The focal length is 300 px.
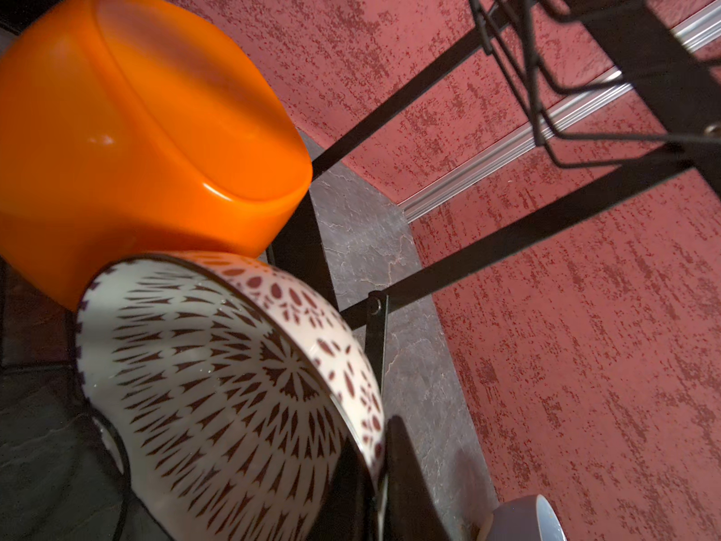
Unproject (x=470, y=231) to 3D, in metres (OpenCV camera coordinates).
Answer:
(0.216, -0.073, 0.586)

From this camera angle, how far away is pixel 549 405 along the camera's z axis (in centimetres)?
46.5

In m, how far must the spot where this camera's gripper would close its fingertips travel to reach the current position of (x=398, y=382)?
0.256

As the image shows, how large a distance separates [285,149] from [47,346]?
0.125 meters

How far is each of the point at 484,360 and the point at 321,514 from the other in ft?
1.746

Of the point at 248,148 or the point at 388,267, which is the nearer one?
the point at 248,148

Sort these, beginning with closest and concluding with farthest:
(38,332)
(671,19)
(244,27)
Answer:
(38,332), (244,27), (671,19)

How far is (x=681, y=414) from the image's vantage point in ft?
1.253

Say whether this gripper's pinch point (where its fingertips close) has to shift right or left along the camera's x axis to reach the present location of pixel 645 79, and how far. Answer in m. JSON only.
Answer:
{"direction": "right", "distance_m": 0.101}

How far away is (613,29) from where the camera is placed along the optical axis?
11.1 cm

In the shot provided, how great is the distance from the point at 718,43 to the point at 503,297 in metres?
0.457

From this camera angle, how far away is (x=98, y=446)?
0.132 meters

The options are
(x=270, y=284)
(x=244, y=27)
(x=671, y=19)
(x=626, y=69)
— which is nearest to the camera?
(x=270, y=284)

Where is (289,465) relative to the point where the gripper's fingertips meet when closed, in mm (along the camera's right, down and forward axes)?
(-32, 28, 35)

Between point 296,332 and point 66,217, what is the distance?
0.282 feet

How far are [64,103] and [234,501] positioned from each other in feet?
0.458

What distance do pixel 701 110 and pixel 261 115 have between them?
0.535 feet

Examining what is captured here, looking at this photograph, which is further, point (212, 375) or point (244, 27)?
point (244, 27)

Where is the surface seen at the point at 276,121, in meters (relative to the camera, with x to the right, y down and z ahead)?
(-0.039, -0.065, 0.142)

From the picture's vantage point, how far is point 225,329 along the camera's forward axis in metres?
0.128

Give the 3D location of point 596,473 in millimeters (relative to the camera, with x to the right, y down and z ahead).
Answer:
(333, 266, 421)

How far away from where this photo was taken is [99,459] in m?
0.131

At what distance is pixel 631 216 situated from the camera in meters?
0.445

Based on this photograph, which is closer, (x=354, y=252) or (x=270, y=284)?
(x=270, y=284)

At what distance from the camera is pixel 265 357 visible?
0.439 ft

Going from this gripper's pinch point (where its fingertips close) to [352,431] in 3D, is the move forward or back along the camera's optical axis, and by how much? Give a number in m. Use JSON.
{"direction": "back", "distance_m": 0.028}

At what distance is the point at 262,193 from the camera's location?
115 mm
